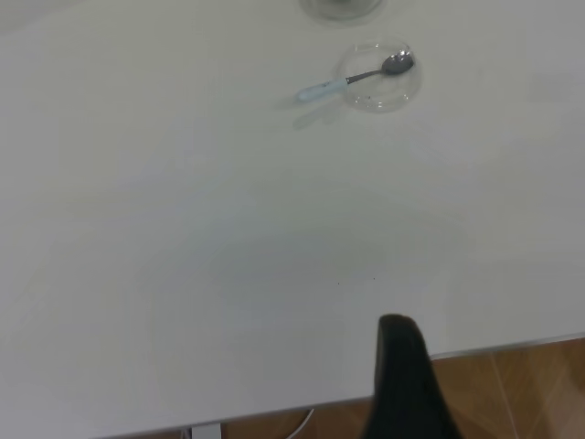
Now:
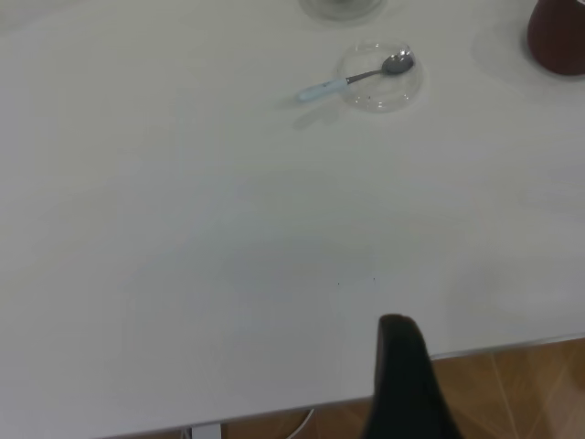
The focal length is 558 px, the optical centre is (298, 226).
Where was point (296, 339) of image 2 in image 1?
[296, 339]
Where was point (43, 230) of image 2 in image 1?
[43, 230]
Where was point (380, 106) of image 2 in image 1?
[380, 106]
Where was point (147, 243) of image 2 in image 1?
[147, 243]
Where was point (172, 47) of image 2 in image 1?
[172, 47]
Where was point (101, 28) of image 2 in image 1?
[101, 29]
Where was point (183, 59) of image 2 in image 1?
[183, 60]
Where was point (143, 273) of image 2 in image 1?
[144, 273]
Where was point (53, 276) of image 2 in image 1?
[53, 276]
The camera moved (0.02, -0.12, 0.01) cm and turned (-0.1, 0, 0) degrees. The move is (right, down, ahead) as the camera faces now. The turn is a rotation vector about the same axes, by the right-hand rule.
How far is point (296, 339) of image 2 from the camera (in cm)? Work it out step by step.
Same point in image 1: (296, 339)
Lens distortion: small
With the camera's turn undone = (296, 339) rotated by (0.1, 0, 0) degrees = (296, 338)
Shift in y = 338 − 339 = -1 px, too small to triangulate
Depth ≈ 46.2 cm
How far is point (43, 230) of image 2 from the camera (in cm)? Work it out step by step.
Same point in image 1: (43, 230)
Lens distortion: small
With the camera's turn undone = (43, 230) rotated by (0.1, 0, 0) degrees = (43, 229)
Shift in y = 229 − 230 = -1 px, too small to triangulate
Depth ≈ 51.8 cm
